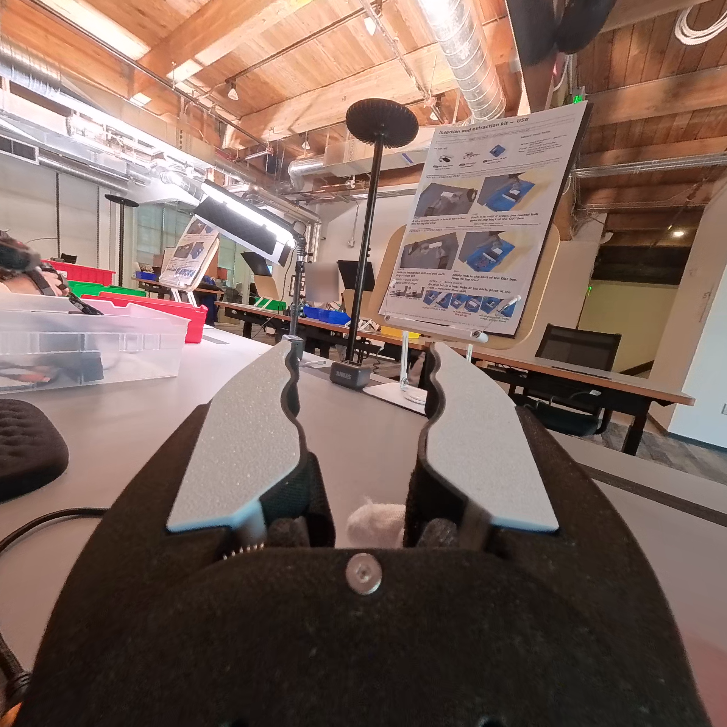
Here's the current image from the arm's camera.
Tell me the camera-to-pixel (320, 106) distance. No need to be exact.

about 3.7 metres

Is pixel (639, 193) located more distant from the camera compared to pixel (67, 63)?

yes

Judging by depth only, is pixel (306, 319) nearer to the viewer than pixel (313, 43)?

yes

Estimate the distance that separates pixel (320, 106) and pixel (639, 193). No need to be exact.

about 4.9 metres

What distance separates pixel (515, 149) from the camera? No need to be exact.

about 0.6 metres

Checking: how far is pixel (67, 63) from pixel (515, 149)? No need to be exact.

about 5.6 metres

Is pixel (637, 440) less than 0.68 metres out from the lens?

no

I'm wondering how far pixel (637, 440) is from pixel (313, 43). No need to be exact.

about 4.4 metres

